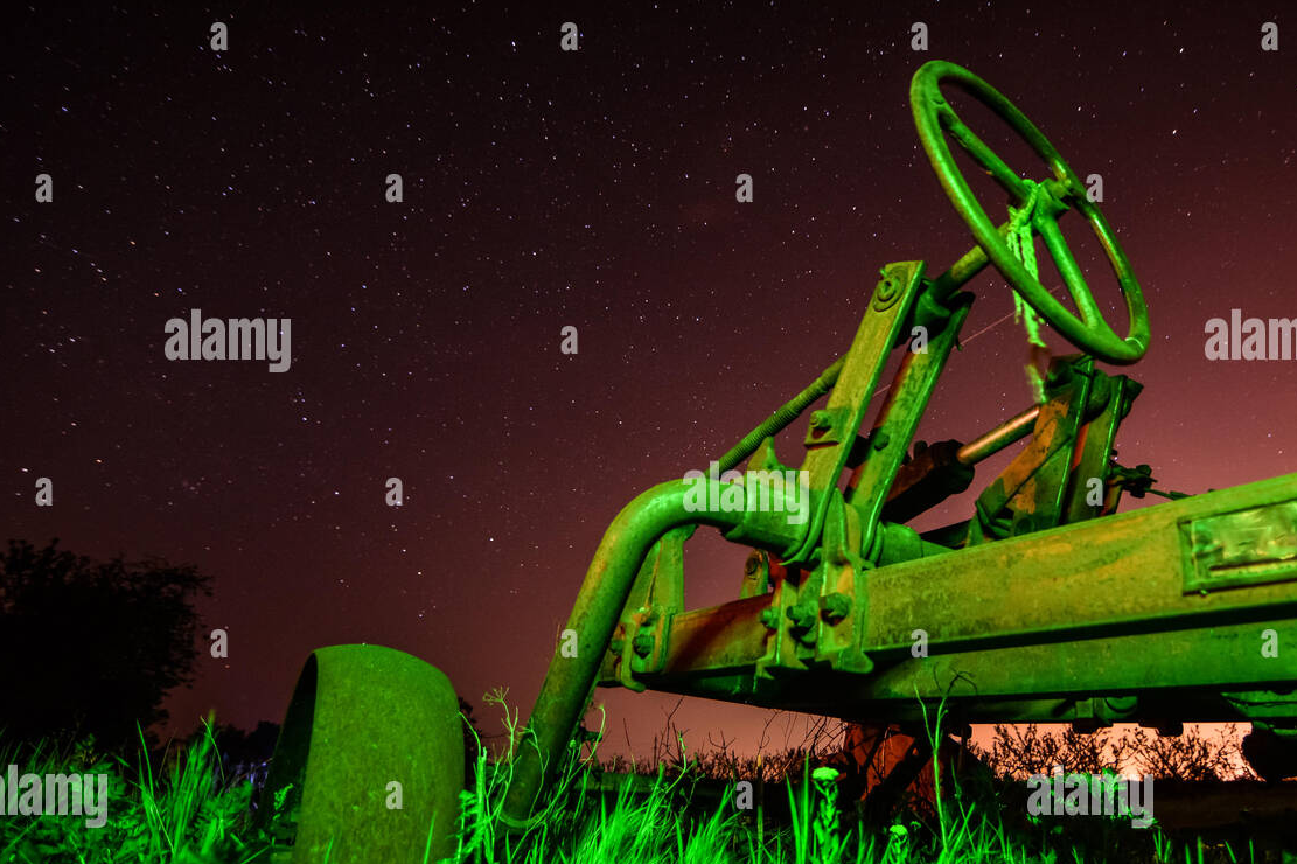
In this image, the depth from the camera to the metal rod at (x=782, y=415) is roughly 143.9 centimeters.
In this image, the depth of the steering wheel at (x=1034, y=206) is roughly 110.2 centimeters.
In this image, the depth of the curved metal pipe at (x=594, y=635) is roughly 99.8 centimeters.
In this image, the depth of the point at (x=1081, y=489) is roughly 124.2 centimeters.
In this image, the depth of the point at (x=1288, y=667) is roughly 75.8 centimeters.
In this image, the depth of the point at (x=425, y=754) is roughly 83.3 centimeters.
